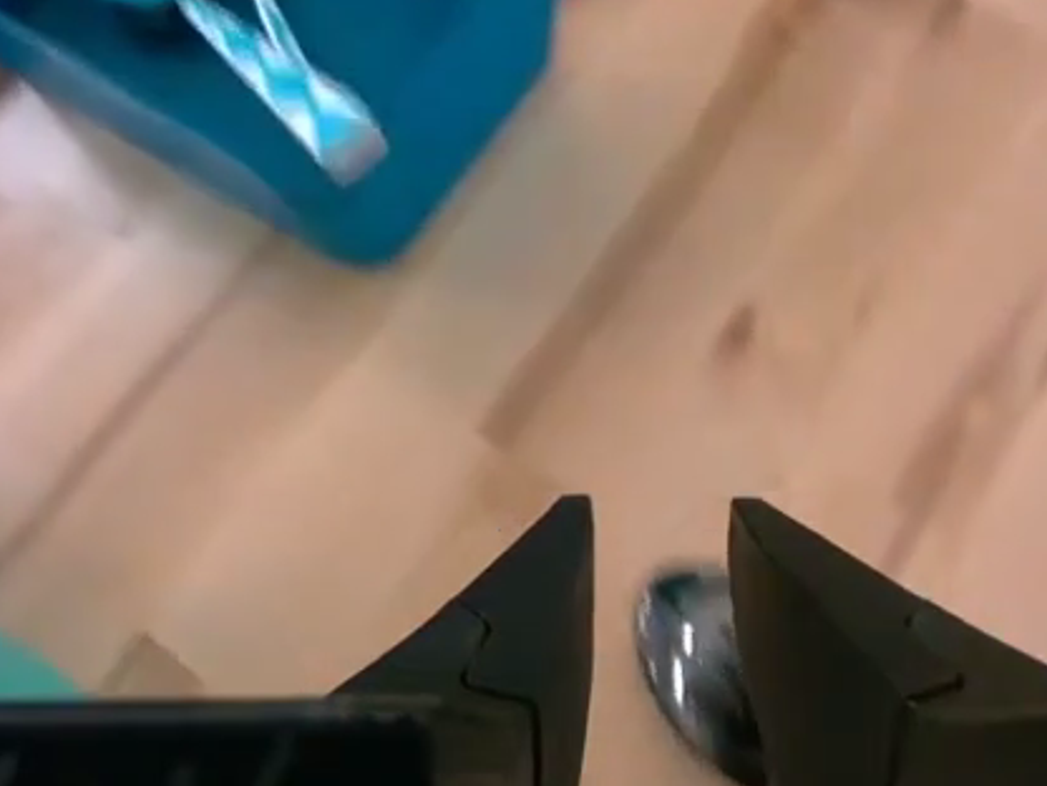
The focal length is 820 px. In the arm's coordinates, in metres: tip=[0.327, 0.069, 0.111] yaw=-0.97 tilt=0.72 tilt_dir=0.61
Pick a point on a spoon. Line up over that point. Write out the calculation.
Spoon: at (685, 605)
Going straight down, the gripper lands at: (633, 615)
Offset right in the picture: about 0.014 m
Offset up in the picture: about 0.003 m
Picture right, in the arm's axes = (cos(yaw), sin(yaw)) = (cos(-0.97), sin(-0.97)) = (0.565, -0.825)
Picture up, in the arm's axes = (-sin(yaw), cos(yaw)) = (0.825, 0.565)
Move = offset right * picture right + offset up * picture up = 0.014 * (0.565, -0.825) + 0.003 * (0.825, 0.565) = (0.010, -0.010) m
Goal = tip + move = (0.327, 0.069) + (0.010, -0.010) = (0.337, 0.059) m
Length of the move = sqrt(0.010^2 + (-0.010)^2) = 0.014 m
Already lined up (within 0.02 m)? 0.014 < 0.02, so yes
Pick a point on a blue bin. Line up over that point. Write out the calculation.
Blue bin: at (416, 3)
Going straight down, the gripper lands at: (633, 615)
Offset right in the picture: about -0.071 m
Offset up in the picture: about 0.205 m
Picture right, in the arm's axes = (cos(yaw), sin(yaw)) = (cos(-0.97), sin(-0.97)) = (0.565, -0.825)
Picture up, in the arm's axes = (-sin(yaw), cos(yaw)) = (0.825, 0.565)
Move = offset right * picture right + offset up * picture up = -0.071 * (0.565, -0.825) + 0.205 * (0.825, 0.565) = (0.129, 0.174) m
Goal = tip + move = (0.327, 0.069) + (0.129, 0.174) = (0.456, 0.243) m
Length of the move = sqrt(0.129^2 + 0.174^2) = 0.217 m
Already lined up (within 0.02 m)? 0.217 >= 0.02, so no
